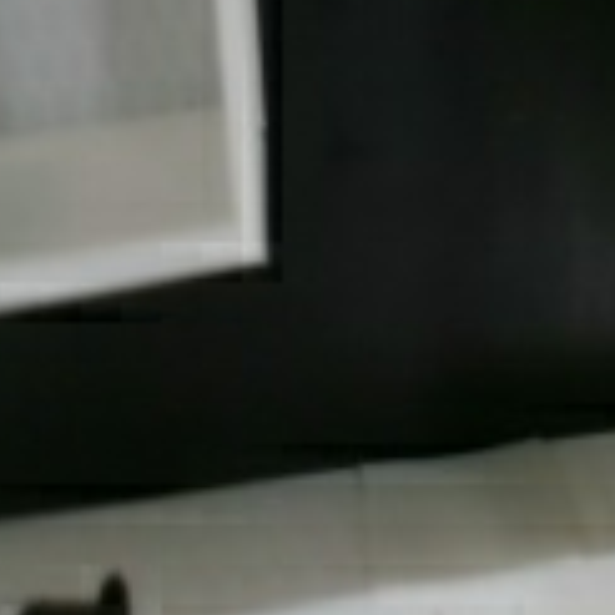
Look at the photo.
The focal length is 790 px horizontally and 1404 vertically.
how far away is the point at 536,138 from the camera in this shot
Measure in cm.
Somewhere near 19.4 centimeters.
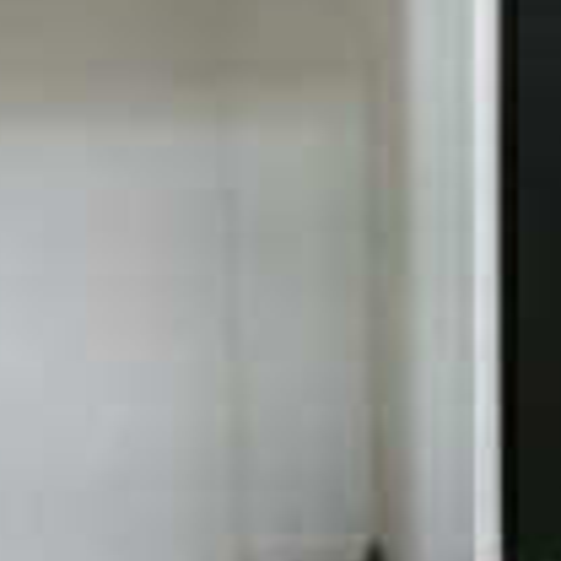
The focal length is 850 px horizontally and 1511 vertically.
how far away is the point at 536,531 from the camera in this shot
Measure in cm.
Somewhere near 20.7 centimeters.
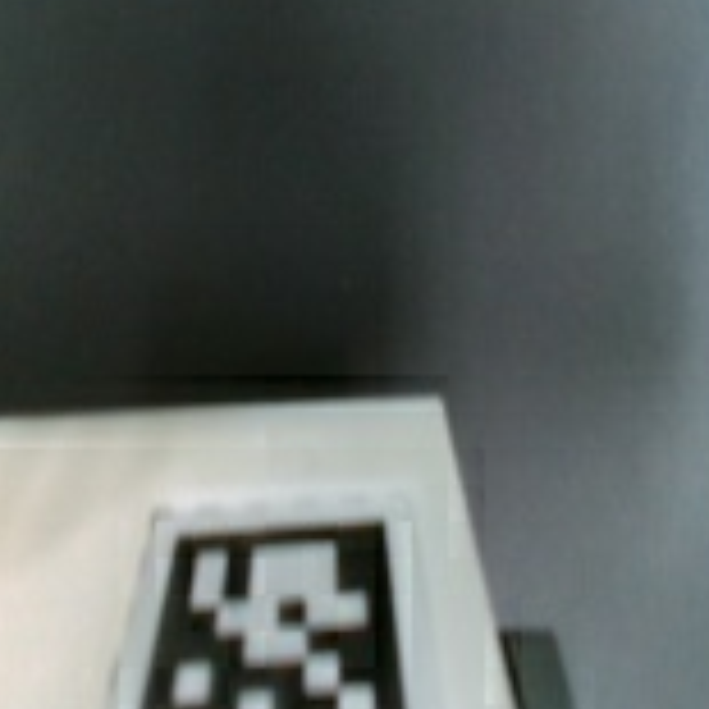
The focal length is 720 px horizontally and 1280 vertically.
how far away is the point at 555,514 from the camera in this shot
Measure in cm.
Somewhere near 10.4 centimeters.
